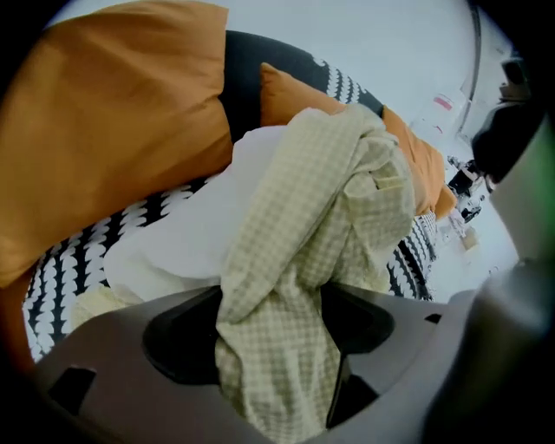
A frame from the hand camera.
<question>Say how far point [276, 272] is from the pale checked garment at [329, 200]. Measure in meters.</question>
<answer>0.043</answer>
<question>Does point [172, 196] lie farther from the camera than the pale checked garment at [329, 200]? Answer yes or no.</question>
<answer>Yes</answer>
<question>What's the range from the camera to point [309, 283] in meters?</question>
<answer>0.070</answer>
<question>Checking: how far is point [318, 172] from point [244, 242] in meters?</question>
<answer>0.049</answer>
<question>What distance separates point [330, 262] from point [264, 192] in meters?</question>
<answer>0.050</answer>
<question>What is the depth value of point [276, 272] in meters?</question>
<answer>0.061</answer>
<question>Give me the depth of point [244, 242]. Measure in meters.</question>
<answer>0.064</answer>
